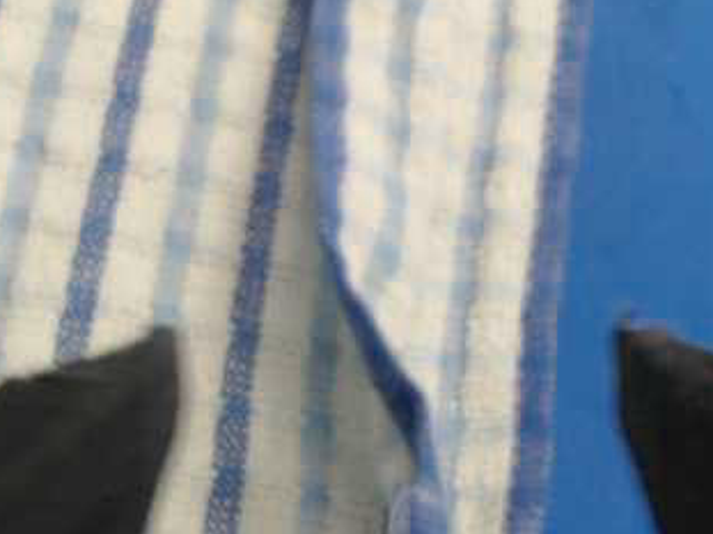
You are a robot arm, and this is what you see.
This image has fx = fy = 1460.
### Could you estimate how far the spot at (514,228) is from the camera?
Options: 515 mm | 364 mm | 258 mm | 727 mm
258 mm

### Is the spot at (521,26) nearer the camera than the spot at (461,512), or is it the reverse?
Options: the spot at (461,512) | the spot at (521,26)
the spot at (461,512)

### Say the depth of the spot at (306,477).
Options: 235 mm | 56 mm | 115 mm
235 mm

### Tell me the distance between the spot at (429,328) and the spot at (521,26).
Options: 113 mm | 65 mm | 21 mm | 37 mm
65 mm

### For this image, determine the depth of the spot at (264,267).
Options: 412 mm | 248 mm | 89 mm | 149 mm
248 mm

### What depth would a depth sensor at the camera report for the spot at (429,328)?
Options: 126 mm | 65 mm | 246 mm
246 mm

